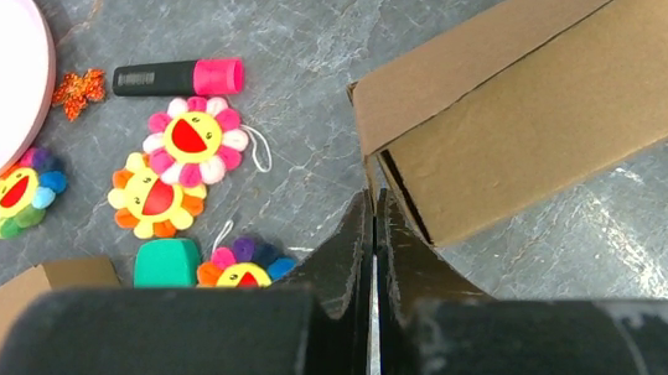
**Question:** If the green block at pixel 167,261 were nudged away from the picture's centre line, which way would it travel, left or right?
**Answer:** Left

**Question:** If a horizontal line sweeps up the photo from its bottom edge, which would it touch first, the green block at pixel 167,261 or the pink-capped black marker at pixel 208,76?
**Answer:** The green block

